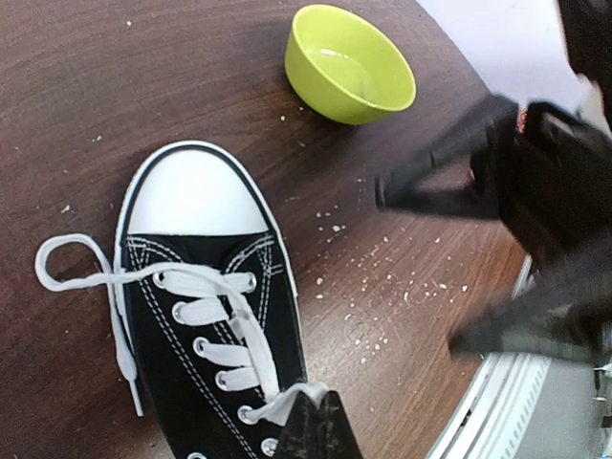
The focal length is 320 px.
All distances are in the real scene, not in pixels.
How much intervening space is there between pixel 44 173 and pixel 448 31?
634mm

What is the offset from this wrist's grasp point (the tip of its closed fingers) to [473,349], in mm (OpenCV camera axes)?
(45, -21, -12)

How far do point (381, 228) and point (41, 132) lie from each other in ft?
0.806

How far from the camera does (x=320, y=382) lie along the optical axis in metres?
0.184

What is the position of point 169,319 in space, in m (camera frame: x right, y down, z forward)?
(-0.060, 0.034, 0.122)

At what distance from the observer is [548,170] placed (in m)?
0.118

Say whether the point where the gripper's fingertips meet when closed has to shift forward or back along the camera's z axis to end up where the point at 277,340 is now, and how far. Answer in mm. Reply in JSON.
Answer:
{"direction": "forward", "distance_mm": 58}

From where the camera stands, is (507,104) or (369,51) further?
(369,51)

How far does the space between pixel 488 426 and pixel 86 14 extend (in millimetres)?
505

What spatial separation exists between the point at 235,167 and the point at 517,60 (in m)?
0.580

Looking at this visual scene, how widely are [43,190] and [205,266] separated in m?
0.111

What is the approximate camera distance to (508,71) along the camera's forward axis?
0.465 metres

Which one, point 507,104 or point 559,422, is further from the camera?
point 559,422

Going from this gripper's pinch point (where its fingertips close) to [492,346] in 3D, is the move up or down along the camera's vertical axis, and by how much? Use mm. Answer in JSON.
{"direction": "up", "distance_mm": 21}

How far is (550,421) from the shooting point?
302mm

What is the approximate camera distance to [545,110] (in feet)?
0.395

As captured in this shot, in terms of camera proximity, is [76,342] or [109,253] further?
[109,253]

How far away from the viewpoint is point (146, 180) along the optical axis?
13.3 centimetres

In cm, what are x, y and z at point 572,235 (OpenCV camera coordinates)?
(11.4, -0.2, 11.1)

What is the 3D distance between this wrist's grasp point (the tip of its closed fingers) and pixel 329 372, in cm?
10.0

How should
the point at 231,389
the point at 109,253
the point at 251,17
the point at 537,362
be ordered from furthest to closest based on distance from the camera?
the point at 537,362, the point at 251,17, the point at 109,253, the point at 231,389

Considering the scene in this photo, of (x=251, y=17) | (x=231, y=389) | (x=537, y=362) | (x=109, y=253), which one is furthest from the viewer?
(x=537, y=362)

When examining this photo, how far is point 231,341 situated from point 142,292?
0.043 m

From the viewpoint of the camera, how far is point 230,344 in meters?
0.122

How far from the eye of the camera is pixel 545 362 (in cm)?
32.0

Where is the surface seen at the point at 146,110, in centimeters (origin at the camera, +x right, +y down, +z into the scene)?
(-10.8, -8.3, 17.7)

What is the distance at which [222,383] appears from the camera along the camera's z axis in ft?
0.391
